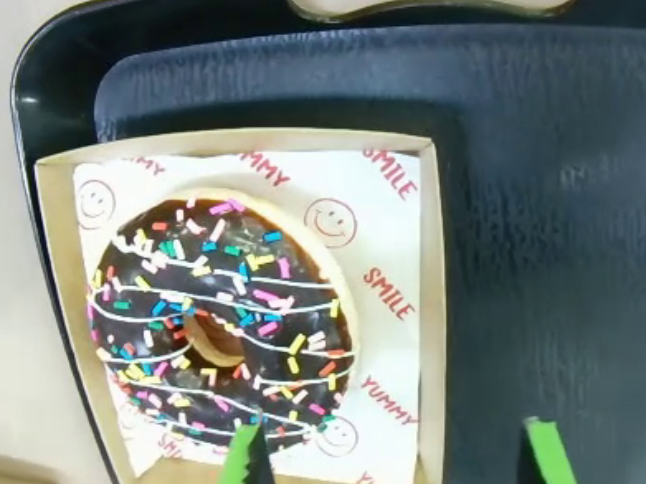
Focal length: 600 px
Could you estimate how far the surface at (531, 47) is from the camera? Around 170mm.
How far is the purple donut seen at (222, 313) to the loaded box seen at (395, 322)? It's about 53mm.
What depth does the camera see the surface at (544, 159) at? About 180mm from the camera.
